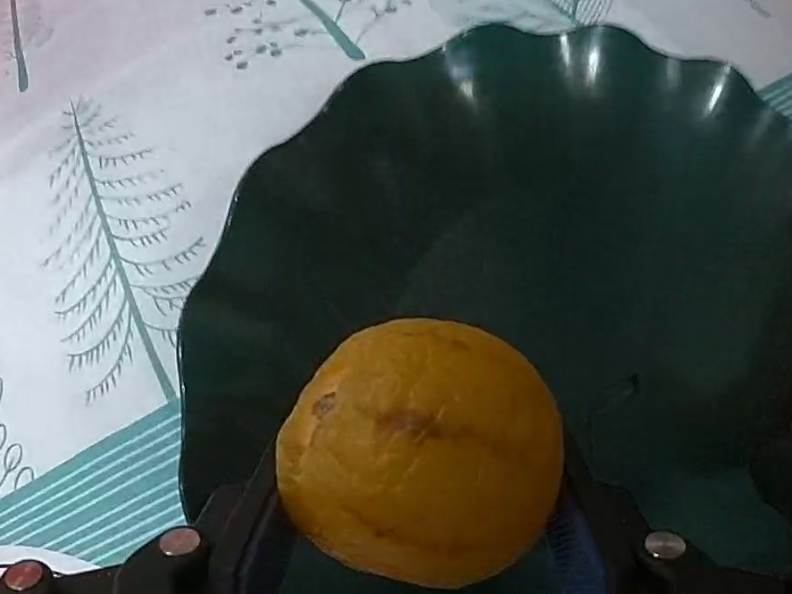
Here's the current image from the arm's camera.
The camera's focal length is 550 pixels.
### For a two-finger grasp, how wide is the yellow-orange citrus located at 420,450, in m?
0.049 metres

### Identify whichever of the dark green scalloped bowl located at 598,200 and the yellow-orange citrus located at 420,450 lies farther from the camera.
the dark green scalloped bowl

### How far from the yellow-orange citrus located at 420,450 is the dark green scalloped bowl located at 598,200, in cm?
11.6 centimetres

